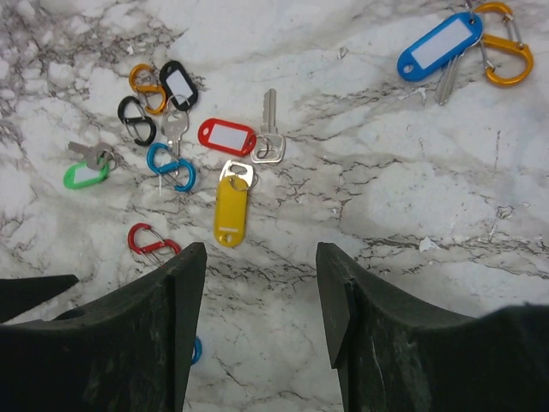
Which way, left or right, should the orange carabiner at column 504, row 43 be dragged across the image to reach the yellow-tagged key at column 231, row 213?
left
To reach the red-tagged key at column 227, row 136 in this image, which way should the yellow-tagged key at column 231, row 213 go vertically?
up
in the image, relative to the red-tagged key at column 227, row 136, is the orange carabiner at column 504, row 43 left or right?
right
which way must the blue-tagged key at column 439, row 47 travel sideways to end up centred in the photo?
left
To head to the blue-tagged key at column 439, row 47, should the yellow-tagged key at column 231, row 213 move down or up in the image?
up
